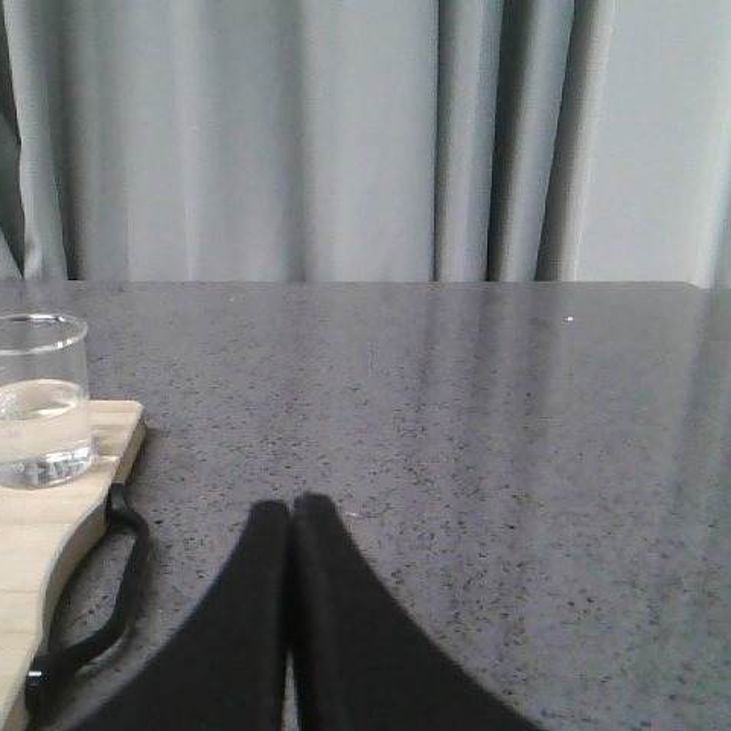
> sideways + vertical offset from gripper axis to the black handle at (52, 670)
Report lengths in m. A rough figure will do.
left by 0.07 meters and down by 0.09 meters
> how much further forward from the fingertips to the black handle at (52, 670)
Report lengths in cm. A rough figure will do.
7 centimeters
